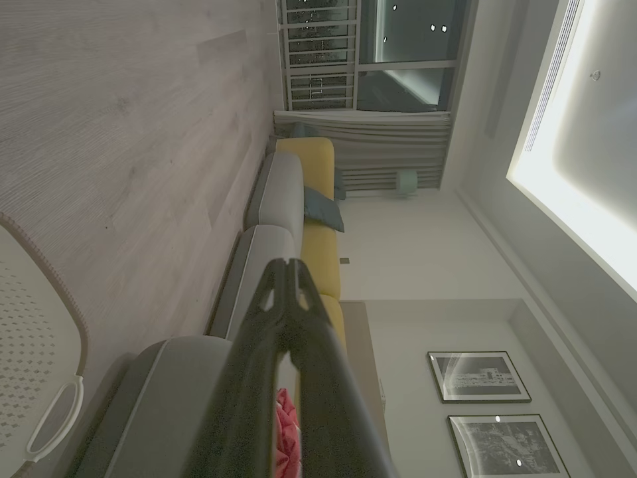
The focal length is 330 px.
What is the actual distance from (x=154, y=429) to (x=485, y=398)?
9.429 feet

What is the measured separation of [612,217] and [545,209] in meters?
0.553

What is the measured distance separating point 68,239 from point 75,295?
119 mm

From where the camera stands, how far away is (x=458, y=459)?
231.8 cm

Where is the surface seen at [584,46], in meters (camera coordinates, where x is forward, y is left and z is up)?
(2.904, -2.396, 1.734)

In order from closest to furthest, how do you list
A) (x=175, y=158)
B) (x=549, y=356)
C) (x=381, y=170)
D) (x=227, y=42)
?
(x=175, y=158) → (x=227, y=42) → (x=549, y=356) → (x=381, y=170)

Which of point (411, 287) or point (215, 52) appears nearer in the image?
point (215, 52)

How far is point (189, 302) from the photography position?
4.059ft

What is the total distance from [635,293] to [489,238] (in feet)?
5.679

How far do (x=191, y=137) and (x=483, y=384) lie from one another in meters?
2.978

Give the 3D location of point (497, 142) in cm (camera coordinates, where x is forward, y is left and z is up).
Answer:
(412.5, -221.8, 120.8)

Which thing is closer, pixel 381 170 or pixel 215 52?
pixel 215 52

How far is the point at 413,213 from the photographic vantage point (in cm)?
438.2

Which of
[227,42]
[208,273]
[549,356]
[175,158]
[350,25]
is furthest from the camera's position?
[350,25]

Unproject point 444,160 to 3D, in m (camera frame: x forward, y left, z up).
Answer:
(4.607, -1.750, 1.103)

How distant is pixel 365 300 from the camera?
2.999 meters

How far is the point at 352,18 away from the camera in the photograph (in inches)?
147.84

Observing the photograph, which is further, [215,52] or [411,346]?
[411,346]

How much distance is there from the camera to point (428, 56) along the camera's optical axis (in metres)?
4.255

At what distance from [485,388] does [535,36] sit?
3.540m

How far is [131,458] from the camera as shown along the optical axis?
0.578 metres

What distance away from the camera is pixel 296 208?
2417 mm

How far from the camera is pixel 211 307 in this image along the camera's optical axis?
1492 millimetres
